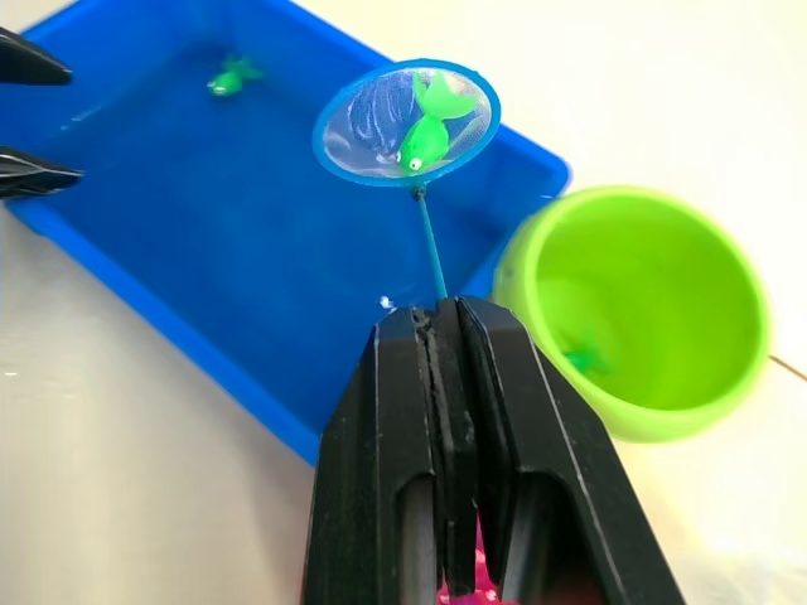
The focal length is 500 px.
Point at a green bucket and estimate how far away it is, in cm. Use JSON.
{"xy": [621, 314], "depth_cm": 25.8}
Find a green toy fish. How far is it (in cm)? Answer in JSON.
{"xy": [228, 82], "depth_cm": 33.9}
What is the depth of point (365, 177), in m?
0.19
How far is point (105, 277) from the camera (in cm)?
22.9
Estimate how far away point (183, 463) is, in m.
0.26
